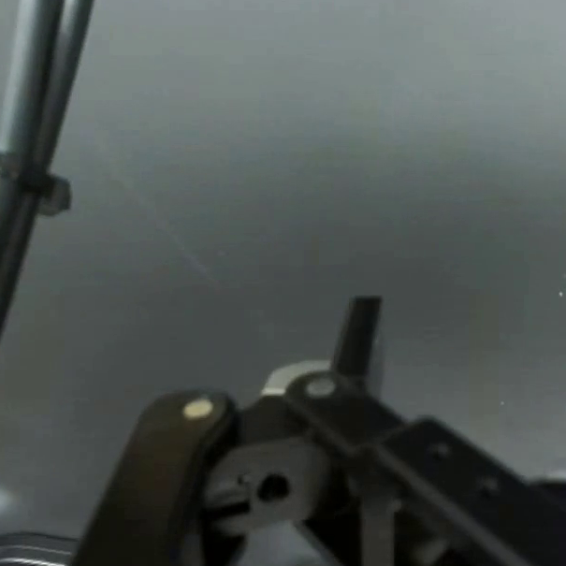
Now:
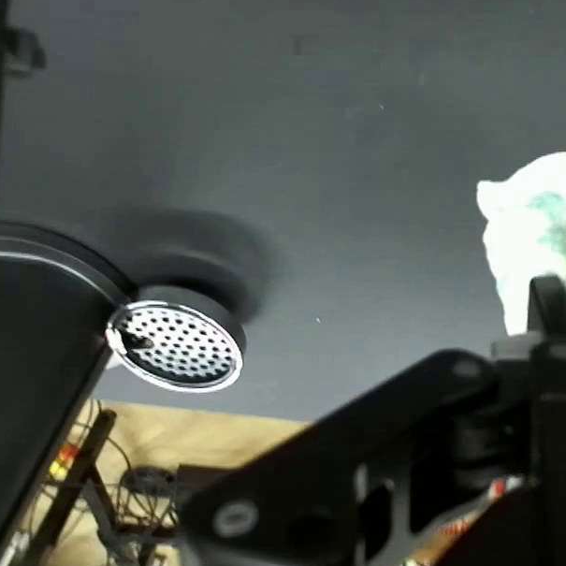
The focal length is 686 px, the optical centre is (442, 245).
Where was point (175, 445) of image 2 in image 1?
out of view
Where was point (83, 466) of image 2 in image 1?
out of view
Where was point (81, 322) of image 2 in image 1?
out of view
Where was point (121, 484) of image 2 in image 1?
out of view
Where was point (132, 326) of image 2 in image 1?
out of view
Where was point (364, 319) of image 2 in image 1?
out of view
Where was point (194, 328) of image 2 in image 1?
out of view
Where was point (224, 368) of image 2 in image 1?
out of view
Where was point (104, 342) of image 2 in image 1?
out of view
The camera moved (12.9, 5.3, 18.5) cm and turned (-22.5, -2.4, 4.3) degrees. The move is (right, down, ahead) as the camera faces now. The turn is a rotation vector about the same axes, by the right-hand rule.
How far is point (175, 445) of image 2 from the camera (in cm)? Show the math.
Same point in image 1: out of view, so can't triangulate
Depth by eye ≈ 190.6 cm
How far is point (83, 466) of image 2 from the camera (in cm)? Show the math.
Same point in image 1: out of view, so can't triangulate
Depth by eye ≈ 173.7 cm
